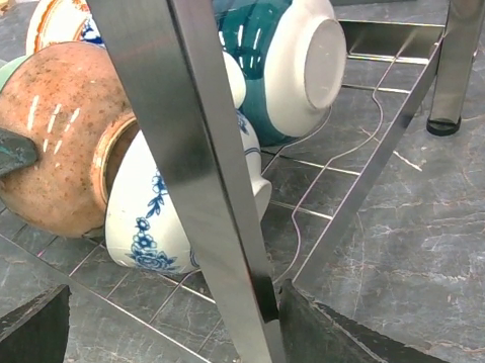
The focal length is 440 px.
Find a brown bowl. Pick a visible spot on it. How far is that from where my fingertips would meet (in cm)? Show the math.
Where the fingertips would meet: pixel (173, 293), depth ≈ 15.0 cm
Brown bowl: pixel (62, 105), depth ≈ 23.8 cm
Ahead = object depth − fingertip depth = 23.8 − 15.0 = 8.8 cm
Right of the fingertips ≈ -6.1 cm
Down from the fingertips ≈ -9.2 cm
Straight-line distance = √(ahead² + right² + down²) = √(8.8² + (-6.1)² + (-9.2)²) = 14.1 cm
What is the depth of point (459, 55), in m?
0.290
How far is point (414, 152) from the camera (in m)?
0.335
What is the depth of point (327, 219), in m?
0.325
